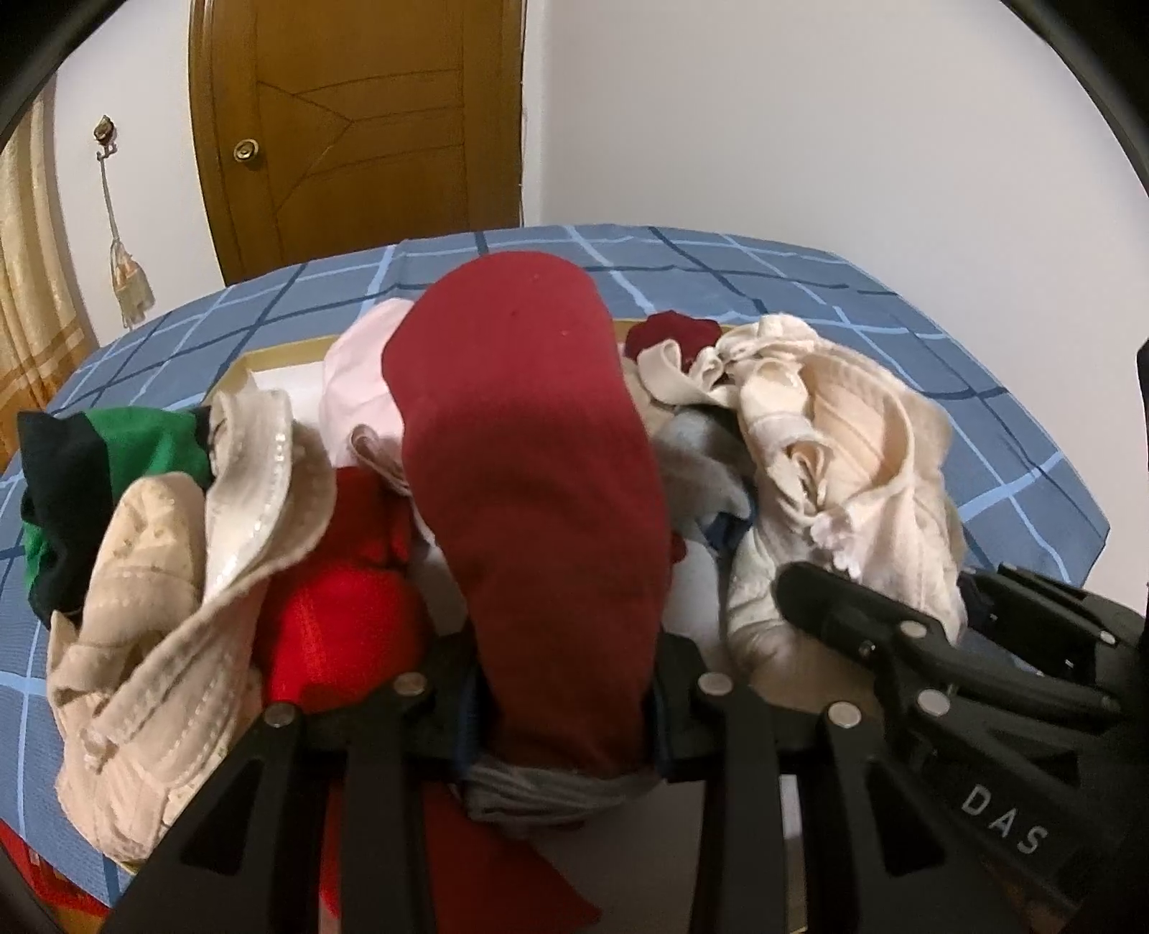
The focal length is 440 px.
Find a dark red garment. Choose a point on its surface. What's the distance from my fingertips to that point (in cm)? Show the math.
Where the fingertips would meet: pixel (561, 606), depth ≈ 13.1 cm
Dark red garment: pixel (528, 458), depth ≈ 7.9 cm
Forward = object depth − fingertip depth = 7.9 − 13.1 = -5.2 cm
Right of the fingertips ≈ -0.6 cm
Down from the fingertips ≈ -4.1 cm
Straight-line distance = √(forward² + right² + down²) = √((-5.2)² + (-0.6)² + (-4.1)²) = 6.6 cm
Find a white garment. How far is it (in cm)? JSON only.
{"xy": [847, 449], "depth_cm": 10.9}
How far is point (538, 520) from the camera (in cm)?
7.8
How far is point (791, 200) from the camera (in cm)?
56.4
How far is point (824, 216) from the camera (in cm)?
52.7
